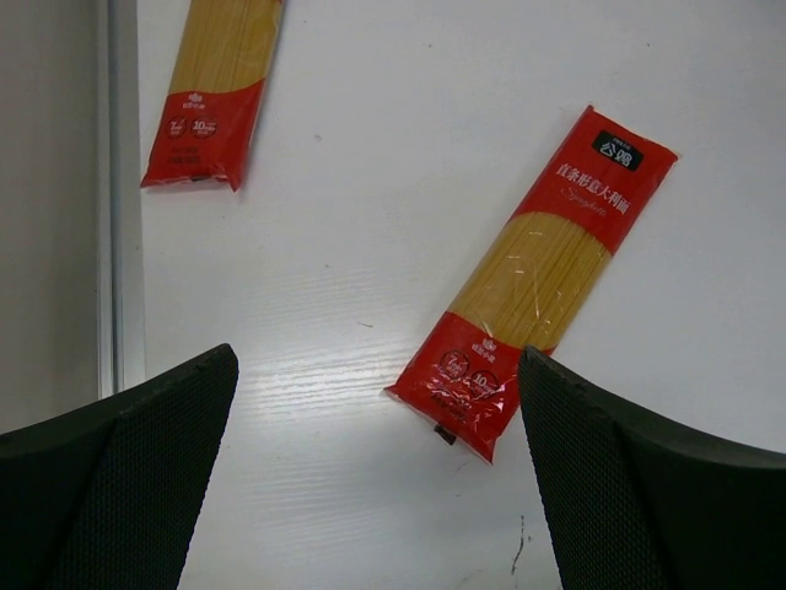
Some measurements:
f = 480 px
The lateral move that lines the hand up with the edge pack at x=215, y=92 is 0.142m left.
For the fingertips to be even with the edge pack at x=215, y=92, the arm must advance 0.296m.
